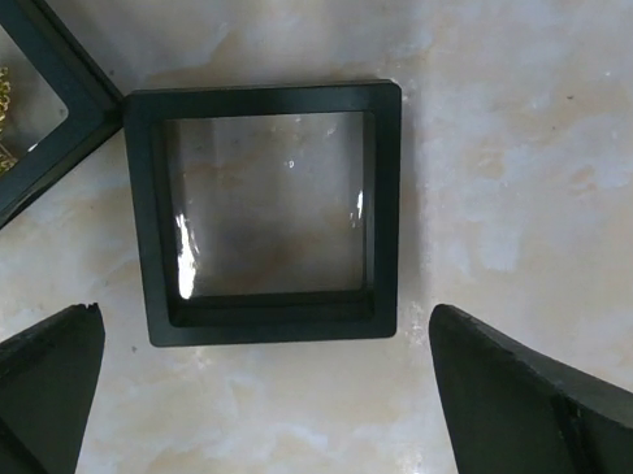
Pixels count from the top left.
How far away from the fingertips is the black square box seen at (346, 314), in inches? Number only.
1.0

